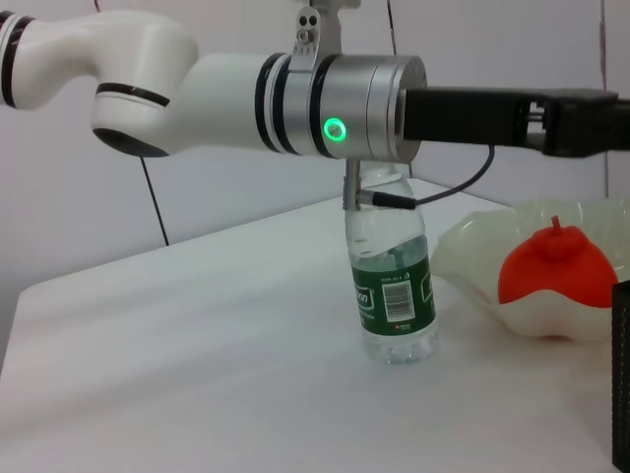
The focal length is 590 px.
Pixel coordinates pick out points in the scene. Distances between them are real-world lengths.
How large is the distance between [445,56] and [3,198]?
598 mm

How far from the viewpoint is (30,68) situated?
15.71 inches

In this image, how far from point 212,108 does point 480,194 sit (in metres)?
0.522

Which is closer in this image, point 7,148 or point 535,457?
point 535,457

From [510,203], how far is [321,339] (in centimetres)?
35.5

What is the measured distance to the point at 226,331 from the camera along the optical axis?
569mm

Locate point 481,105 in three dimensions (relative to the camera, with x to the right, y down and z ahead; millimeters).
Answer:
(85, -70, 318)

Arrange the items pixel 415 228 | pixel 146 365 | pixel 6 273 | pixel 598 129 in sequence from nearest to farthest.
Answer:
pixel 598 129
pixel 415 228
pixel 146 365
pixel 6 273

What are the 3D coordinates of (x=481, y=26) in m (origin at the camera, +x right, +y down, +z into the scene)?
(0.188, -0.248, 0.705)

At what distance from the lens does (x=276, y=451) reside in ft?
1.288

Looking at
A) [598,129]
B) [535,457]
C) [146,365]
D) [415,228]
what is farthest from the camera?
[146,365]

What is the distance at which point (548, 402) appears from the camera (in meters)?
0.391

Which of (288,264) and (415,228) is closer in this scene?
(415,228)

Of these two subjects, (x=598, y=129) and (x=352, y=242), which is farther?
(x=352, y=242)

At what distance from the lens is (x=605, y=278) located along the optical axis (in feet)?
1.459

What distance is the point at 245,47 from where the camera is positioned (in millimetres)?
822

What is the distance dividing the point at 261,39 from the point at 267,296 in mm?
389

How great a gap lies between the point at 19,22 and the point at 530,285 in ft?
1.332

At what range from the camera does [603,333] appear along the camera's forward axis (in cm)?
42.4

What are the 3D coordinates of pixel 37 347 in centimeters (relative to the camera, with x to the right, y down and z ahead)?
(-28.8, 11.1, 61.2)

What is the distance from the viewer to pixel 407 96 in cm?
33.4

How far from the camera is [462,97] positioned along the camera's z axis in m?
0.322

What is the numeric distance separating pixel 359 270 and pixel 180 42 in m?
0.198
